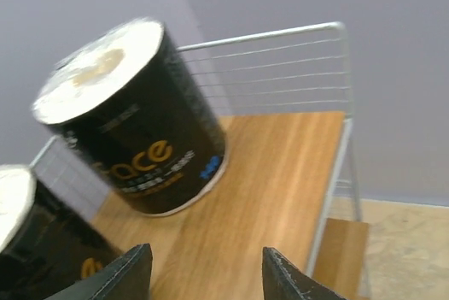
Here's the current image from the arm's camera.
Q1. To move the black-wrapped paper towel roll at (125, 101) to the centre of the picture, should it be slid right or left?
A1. right

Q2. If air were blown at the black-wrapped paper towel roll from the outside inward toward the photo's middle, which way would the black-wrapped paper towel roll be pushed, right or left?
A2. right

